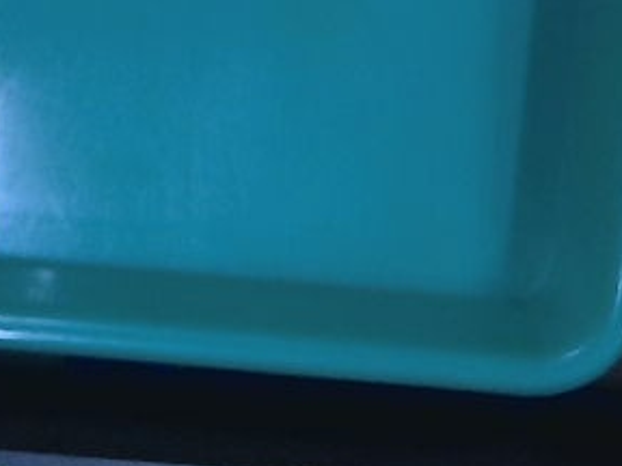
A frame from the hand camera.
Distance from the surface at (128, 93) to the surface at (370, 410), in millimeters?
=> 115 millimeters
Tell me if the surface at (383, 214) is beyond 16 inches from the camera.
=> no
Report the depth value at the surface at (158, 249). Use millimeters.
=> Estimated at 289 millimeters.
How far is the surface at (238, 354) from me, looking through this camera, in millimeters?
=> 269 millimeters or so.
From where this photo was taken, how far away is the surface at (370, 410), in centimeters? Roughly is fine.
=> It's roughly 30 centimeters from the lens.
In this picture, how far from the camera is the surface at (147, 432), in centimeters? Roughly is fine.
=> 28 centimeters.
